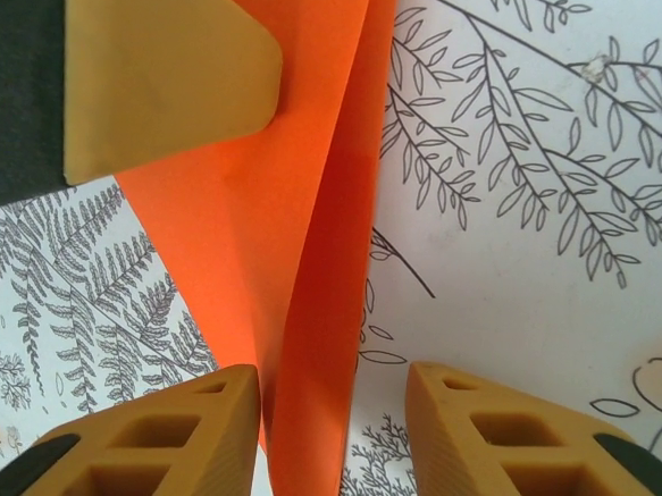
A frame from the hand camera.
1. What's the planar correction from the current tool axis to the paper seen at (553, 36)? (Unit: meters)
The sideways and vertical offset from the gripper's axis to the paper seen at (553, 36) is 0.038 meters right and 0.067 meters up.
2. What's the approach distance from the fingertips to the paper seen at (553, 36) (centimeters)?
In the pointing direction, the distance still to close between the jaws and the paper seen at (553, 36) is 1.4 centimeters.
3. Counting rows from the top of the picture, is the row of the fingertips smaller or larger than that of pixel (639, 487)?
The row number is smaller for the fingertips.
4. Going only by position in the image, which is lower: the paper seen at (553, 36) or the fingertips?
The fingertips are lower in the image.
